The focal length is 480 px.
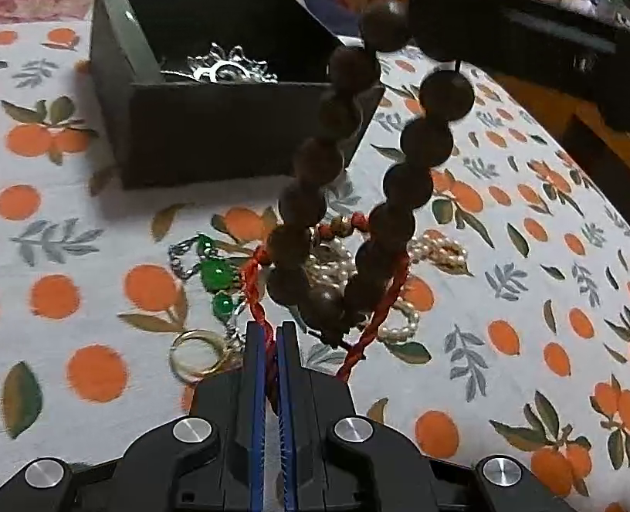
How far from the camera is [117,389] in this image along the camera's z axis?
5.71 inches

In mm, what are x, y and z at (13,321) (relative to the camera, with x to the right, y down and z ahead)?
(-107, 26, 144)

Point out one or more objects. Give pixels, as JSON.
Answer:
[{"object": "brown bead bracelet", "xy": [350, 164]}]

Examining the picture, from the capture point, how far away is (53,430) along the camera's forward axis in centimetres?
12.8

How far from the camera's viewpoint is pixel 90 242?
0.583 feet

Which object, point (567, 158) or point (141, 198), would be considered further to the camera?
point (567, 158)

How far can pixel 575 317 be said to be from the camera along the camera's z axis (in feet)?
0.84

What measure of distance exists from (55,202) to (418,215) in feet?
0.62

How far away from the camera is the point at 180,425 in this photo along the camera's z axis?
8.1 centimetres

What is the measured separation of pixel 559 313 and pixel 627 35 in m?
0.22

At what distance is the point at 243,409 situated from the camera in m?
0.09

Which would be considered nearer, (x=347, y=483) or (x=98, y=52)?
(x=347, y=483)

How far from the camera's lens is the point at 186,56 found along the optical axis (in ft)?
0.91

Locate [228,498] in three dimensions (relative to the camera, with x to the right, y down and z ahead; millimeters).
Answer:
(-13, 40, 70)

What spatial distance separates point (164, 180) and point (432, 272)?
139 mm

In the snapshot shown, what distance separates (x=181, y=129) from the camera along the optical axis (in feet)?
0.61

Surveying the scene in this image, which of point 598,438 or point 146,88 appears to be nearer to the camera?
point 146,88

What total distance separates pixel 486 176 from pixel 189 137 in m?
0.22
